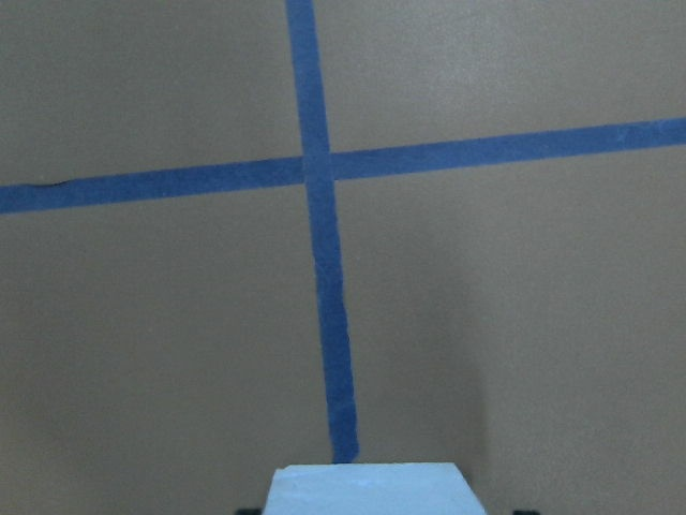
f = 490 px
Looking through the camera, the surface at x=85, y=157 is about 18.0 cm away.
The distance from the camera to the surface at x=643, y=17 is 18.4 cm.
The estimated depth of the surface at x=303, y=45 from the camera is 18.3 cm.
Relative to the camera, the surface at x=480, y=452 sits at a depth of 17.4 cm.
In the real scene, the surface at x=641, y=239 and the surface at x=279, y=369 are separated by 13.9 cm, point to point.
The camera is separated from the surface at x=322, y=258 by 17.8 cm.
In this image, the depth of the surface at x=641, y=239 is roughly 17.9 cm.
